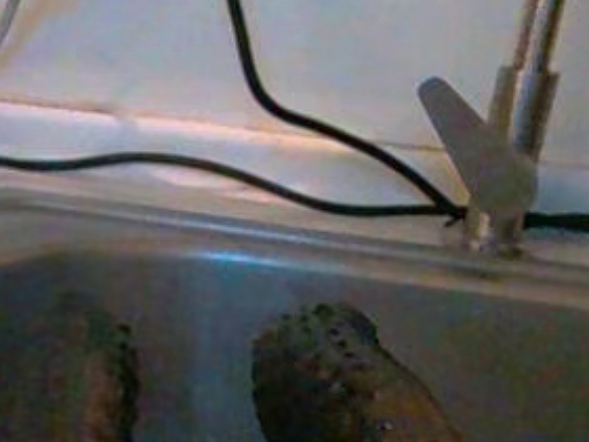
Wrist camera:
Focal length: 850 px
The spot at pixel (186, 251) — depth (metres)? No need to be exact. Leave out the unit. 0.42
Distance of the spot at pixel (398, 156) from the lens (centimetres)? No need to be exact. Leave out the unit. 50
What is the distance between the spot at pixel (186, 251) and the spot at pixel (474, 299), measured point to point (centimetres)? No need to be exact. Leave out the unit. 14
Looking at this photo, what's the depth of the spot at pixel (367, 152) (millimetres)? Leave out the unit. 469
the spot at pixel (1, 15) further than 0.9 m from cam No.
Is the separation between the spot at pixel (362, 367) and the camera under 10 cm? Yes.
